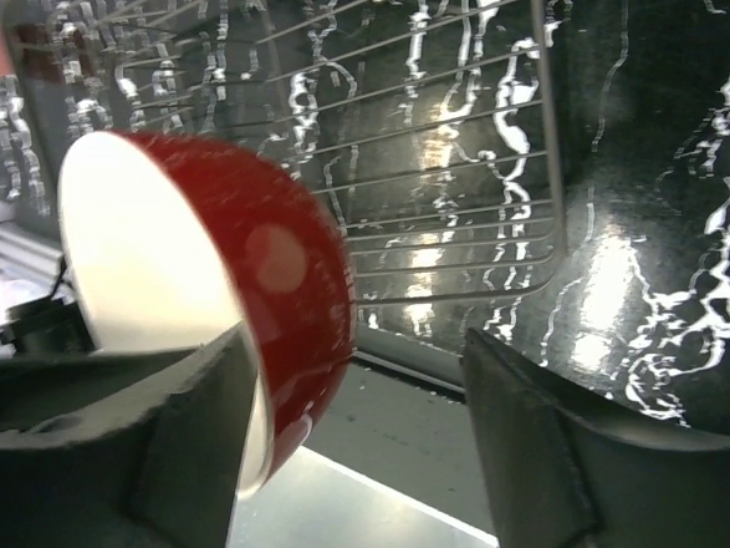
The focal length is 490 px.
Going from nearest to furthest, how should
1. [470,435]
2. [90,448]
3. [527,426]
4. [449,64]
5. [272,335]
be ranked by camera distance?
1. [90,448]
2. [527,426]
3. [272,335]
4. [449,64]
5. [470,435]

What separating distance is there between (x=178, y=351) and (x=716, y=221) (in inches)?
11.84

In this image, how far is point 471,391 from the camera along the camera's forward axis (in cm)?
13.5

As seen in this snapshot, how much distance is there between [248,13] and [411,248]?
0.772 feet

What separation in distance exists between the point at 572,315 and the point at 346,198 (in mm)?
195

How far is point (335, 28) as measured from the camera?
36.3 centimetres

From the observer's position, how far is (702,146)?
0.277 meters

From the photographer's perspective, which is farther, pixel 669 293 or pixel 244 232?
pixel 669 293

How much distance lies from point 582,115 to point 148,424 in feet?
1.008

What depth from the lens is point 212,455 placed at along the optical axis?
10.6 centimetres

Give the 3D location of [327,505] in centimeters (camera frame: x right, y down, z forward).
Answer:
(-4.0, 24.7, 52.1)

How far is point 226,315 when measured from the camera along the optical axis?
0.189 m

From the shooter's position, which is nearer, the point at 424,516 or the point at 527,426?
the point at 527,426

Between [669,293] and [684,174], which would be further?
[669,293]

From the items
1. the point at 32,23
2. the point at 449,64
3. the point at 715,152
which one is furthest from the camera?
the point at 32,23

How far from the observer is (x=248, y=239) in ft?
0.400

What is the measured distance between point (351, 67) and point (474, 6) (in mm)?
99

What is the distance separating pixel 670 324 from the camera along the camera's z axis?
31.1 cm

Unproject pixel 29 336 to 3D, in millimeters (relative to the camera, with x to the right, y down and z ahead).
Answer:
(-324, 61, 463)

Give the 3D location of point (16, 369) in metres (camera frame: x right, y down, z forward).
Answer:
(-0.120, 0.033, 0.166)

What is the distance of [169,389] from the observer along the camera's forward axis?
0.093m

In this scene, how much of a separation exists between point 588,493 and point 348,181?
1.148ft

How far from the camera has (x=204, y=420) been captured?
101 mm
